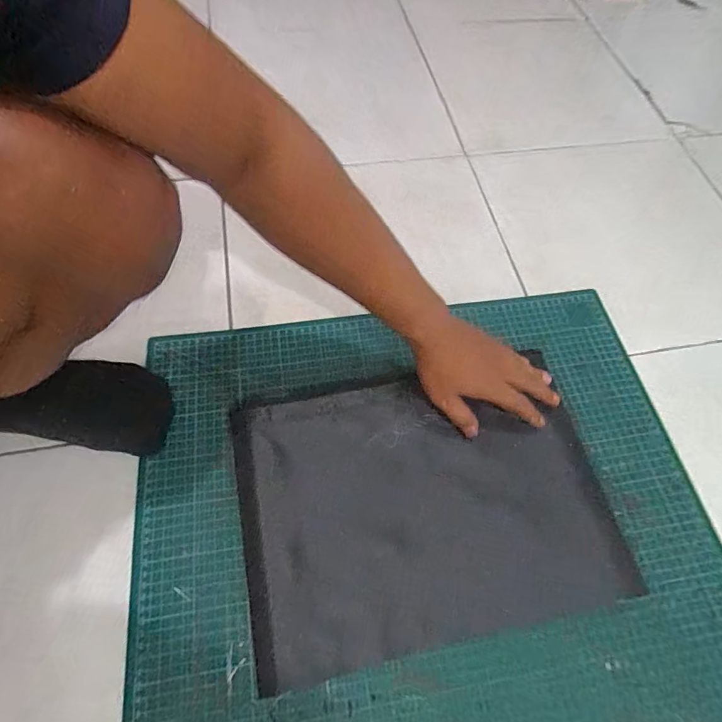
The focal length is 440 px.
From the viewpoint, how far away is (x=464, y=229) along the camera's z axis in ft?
2.209

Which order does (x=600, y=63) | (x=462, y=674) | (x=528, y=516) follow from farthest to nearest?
(x=600, y=63), (x=528, y=516), (x=462, y=674)

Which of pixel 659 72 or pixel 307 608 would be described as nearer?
pixel 307 608

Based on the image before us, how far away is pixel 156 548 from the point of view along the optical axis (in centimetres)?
43.9

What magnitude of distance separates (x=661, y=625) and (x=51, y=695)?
22.29 inches

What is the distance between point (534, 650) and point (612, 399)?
0.973 ft

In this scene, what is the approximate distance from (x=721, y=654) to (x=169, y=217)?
1.976 feet

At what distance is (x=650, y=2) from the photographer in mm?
1057

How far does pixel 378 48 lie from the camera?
957 mm

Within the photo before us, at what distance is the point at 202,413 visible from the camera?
0.506 m

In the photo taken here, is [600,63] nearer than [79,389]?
No

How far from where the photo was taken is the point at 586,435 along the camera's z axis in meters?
0.521

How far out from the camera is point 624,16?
1.070m

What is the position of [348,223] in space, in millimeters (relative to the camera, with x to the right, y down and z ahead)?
(-9, -106, 342)

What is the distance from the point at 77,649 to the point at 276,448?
250 mm

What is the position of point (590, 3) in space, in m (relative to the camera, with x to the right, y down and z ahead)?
(0.548, -0.855, 1.059)

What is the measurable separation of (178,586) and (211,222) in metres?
0.455

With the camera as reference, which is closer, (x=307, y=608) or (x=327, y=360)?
(x=307, y=608)

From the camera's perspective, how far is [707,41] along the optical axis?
1.067 metres

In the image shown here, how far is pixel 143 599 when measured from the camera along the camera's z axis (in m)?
0.421

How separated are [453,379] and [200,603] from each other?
322 millimetres

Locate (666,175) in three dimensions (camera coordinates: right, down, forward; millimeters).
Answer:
(492, -299, 714)

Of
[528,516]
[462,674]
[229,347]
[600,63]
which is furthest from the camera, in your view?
[600,63]
